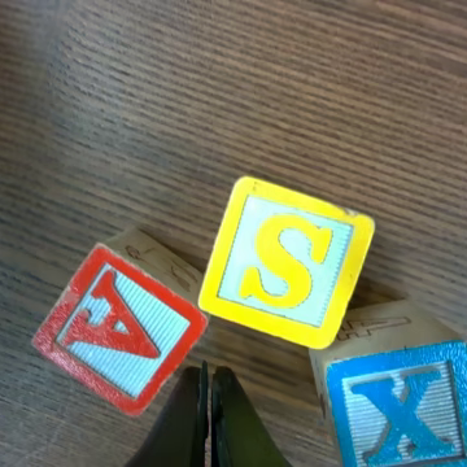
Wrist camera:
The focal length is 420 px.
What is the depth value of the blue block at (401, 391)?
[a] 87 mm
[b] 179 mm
[a]
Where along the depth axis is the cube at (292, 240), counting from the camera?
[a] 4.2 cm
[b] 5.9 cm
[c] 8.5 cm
[c]
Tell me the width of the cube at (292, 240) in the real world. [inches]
1.2 in
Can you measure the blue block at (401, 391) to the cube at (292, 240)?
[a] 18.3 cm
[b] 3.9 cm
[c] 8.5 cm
[b]
